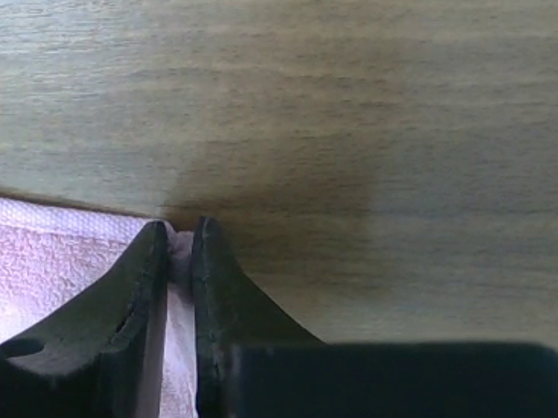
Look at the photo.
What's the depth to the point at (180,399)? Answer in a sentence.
The point at (180,399) has a depth from the camera of 4.5 centimetres.
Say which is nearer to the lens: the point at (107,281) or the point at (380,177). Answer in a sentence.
In this photo, of the point at (107,281) and the point at (380,177), the one closer to the camera is the point at (107,281).
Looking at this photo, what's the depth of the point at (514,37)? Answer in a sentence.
Relative to the camera, the point at (514,37) sits at a depth of 13.0 centimetres.
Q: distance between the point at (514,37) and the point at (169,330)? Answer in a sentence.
The distance separating the point at (514,37) and the point at (169,330) is roughly 9.3 centimetres.
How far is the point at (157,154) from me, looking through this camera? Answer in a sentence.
Seen from the camera, the point at (157,154) lies at a depth of 14.4 centimetres.
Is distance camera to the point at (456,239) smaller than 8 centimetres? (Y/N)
N
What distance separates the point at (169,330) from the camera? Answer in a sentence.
Looking through the camera, the point at (169,330) is about 10.5 centimetres away.
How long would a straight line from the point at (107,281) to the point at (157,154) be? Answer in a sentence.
The point at (107,281) and the point at (157,154) are 5.1 centimetres apart.
